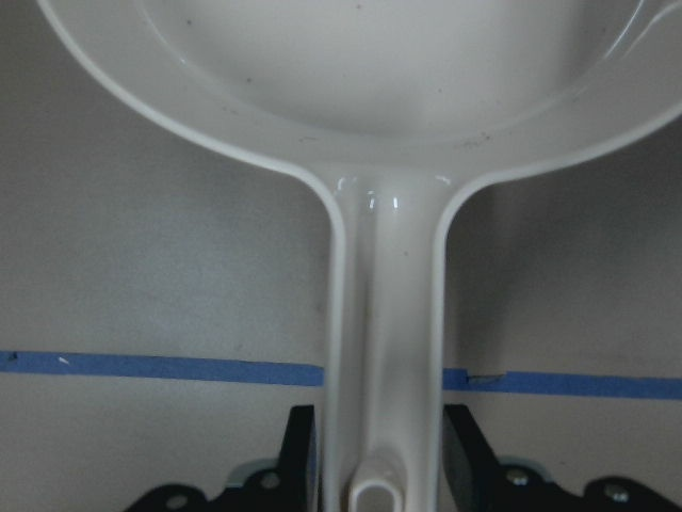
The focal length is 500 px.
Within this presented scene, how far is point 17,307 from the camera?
20.6cm

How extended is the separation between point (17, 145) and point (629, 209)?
0.793ft

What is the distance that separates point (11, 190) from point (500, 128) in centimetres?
19.3

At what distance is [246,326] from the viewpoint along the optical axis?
207mm

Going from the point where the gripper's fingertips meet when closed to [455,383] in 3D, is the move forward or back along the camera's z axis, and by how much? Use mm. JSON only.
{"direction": "forward", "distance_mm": 50}

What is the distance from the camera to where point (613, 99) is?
0.159 m

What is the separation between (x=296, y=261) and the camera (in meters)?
0.201

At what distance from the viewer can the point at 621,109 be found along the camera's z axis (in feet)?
0.487

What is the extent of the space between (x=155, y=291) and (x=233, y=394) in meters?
0.055

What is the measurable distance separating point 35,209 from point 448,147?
0.164 metres

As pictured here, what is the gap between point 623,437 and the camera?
0.215 m

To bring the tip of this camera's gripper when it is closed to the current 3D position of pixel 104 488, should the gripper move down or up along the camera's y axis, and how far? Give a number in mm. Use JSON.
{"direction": "down", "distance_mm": 46}

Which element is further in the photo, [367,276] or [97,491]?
[97,491]

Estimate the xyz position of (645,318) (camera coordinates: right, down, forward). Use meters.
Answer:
(0.125, 0.025, 0.204)

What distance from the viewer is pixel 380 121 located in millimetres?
187

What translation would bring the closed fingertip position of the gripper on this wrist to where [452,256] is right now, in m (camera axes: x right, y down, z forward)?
(0.032, -0.058, 0.039)

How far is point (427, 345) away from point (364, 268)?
0.089ft

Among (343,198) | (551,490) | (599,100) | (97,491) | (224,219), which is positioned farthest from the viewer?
(97,491)

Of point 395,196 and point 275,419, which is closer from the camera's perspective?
point 395,196

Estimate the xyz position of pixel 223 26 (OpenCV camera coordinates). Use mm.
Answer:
(-44, -85, 180)

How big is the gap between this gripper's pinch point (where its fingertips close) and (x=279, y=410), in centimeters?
6.7

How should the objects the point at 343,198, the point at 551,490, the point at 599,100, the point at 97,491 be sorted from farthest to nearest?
the point at 97,491 > the point at 599,100 > the point at 343,198 > the point at 551,490

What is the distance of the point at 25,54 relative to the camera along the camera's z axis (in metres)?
0.186

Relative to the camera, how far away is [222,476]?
0.221m

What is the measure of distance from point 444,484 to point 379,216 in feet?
0.464

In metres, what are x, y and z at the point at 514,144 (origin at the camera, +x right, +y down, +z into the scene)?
(0.053, -0.035, 0.153)
